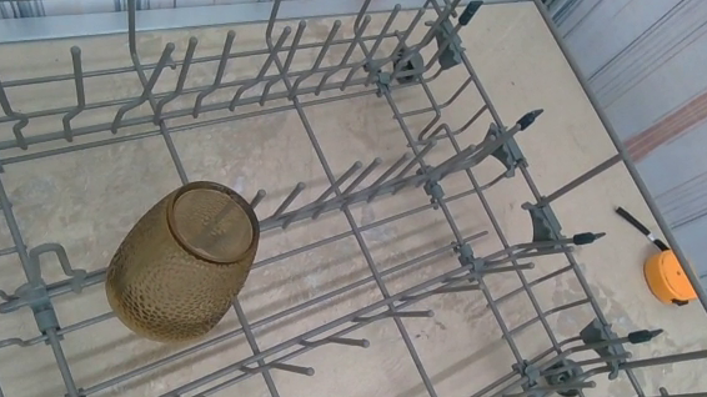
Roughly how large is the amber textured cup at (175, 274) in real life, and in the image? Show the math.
Real span ≈ 9.7 cm
Edges: (136, 333), (232, 189)
Span in pixels = √((232 − 136)² + (333 − 189)²) = 173 px
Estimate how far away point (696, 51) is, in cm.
57.1
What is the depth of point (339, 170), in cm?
44.0
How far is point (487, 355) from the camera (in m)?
0.434
